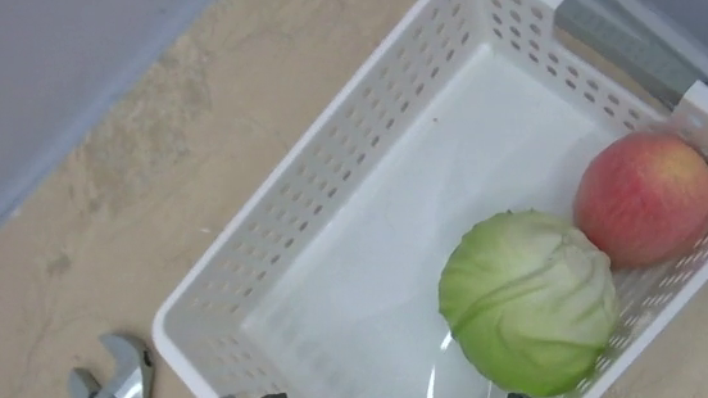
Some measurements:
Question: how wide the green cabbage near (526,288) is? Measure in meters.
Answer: 0.090 meters

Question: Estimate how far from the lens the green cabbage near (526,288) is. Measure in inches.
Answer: 10.5 inches

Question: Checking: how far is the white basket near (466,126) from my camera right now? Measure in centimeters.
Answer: 37.9 centimeters

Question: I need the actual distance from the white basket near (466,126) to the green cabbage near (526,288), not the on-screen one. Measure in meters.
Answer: 0.155 meters

